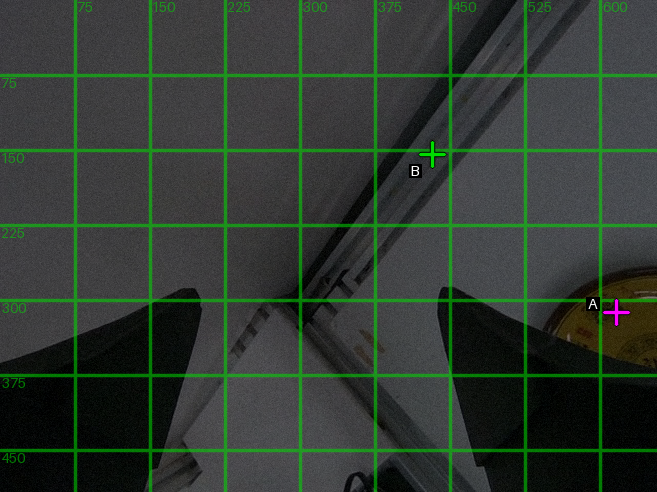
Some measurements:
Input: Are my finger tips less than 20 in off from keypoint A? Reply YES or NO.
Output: YES
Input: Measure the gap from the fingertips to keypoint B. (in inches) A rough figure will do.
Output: 10 in
